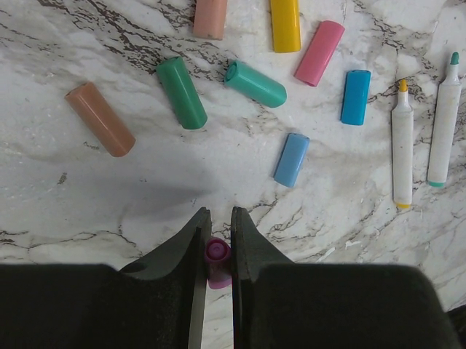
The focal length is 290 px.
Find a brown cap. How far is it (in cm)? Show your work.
Position in the image: (84, 98)
Opposite edges: (89, 129), (113, 111)
Apparent size = sqrt((113 - 89)^2 + (129 - 111)^2) = 30 px
Physical size: about 1.2 cm
Distance from the camera = focal length * physical size / apparent size = 290 * 1.2 / 30 = 11.6 cm
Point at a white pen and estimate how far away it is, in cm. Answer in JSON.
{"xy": [402, 114], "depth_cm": 18.7}
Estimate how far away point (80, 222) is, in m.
0.139
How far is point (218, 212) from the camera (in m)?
0.171
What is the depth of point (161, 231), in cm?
16.0
